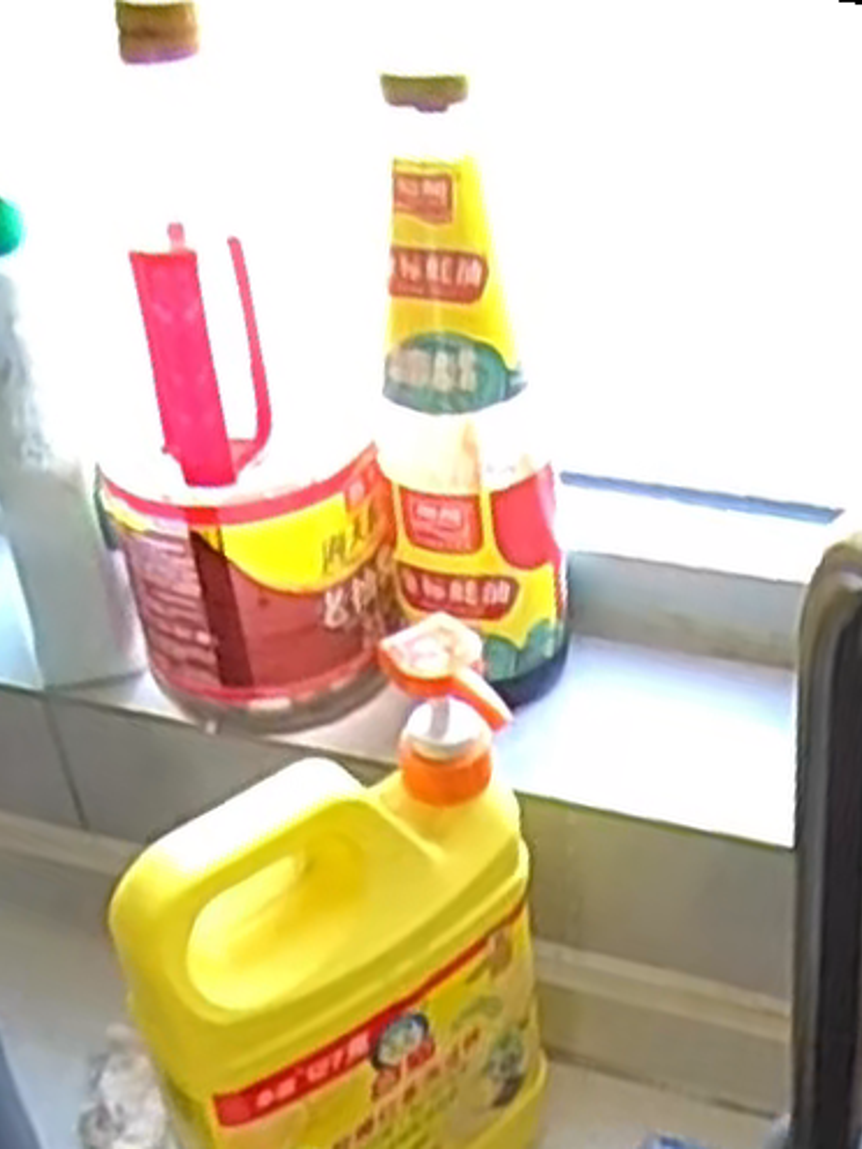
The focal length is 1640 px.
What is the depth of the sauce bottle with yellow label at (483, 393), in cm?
63.1
